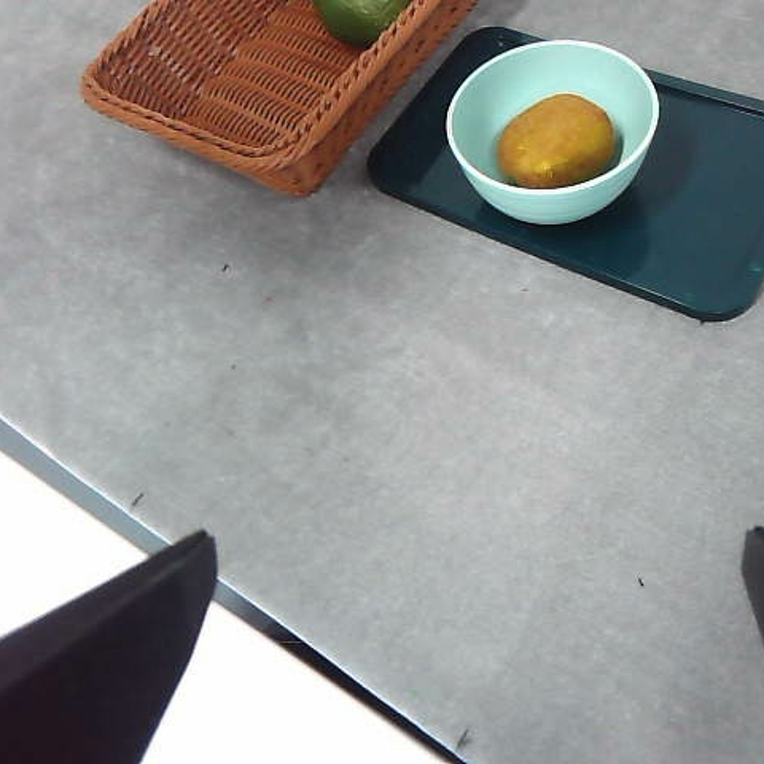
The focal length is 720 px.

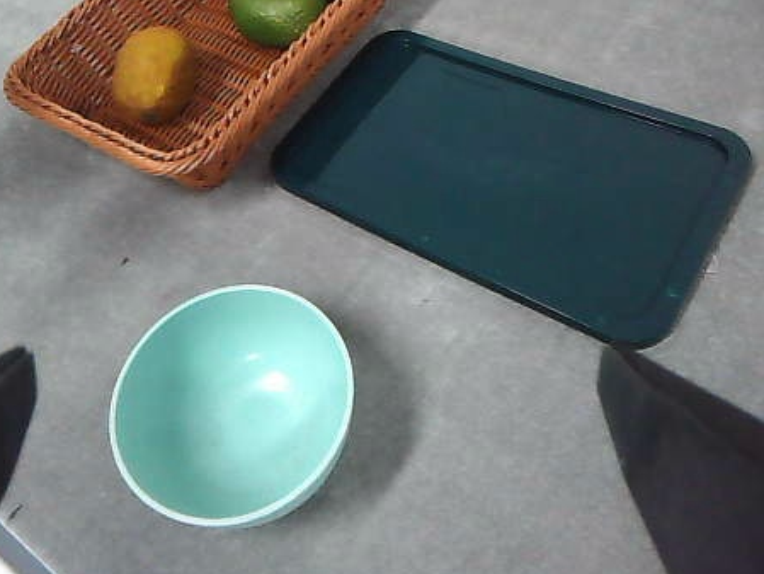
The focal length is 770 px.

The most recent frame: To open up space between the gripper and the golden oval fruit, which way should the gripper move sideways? right
